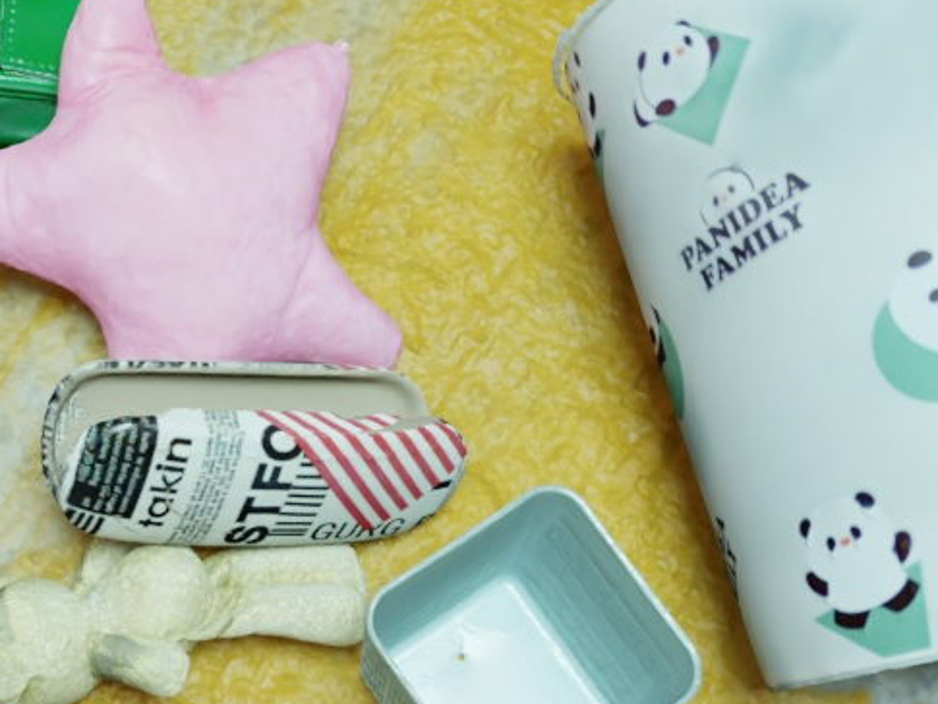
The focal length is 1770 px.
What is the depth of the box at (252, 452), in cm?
68.7
